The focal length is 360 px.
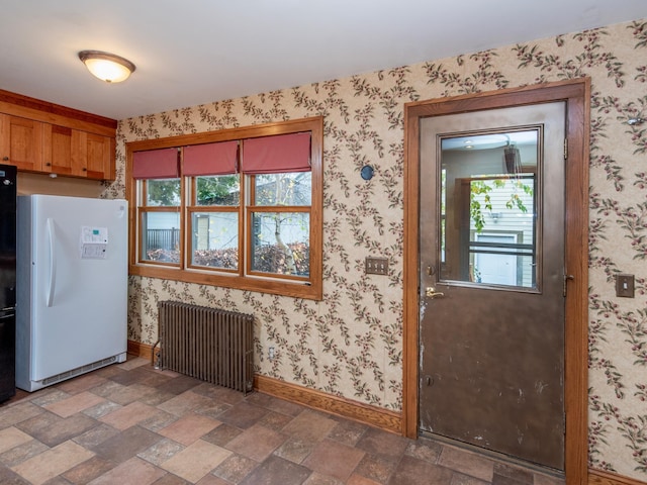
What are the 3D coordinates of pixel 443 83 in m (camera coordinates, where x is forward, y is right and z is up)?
(2.36, 0.78, 1.04)

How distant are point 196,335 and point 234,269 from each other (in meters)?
0.68

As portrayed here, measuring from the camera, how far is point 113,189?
13.3 feet

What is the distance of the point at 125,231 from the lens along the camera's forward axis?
12.1 ft

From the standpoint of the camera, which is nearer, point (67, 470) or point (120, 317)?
point (67, 470)

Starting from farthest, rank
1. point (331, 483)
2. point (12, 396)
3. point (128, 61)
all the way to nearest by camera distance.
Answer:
point (12, 396)
point (128, 61)
point (331, 483)

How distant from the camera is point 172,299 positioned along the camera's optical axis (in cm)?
364

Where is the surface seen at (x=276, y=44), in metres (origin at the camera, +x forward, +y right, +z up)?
(2.22, -0.29, 1.21)

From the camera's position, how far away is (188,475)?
2.07 m

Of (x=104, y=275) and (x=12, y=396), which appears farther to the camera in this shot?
(x=104, y=275)

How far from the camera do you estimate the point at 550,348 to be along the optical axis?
6.95 ft

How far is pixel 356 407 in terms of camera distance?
2.69 metres

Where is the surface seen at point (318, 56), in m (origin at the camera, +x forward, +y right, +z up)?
(2.36, -0.03, 1.22)

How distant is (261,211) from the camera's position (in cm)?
317

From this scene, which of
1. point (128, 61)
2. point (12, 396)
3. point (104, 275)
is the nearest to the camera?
point (128, 61)

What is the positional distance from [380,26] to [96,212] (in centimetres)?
297

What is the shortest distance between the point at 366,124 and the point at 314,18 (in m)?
0.85

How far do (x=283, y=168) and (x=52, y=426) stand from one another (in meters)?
2.51

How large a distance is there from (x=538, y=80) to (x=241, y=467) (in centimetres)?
287

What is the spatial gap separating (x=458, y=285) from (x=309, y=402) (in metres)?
1.51

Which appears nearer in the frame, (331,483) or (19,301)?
(331,483)

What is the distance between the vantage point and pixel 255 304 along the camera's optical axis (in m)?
3.15

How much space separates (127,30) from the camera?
2064 mm
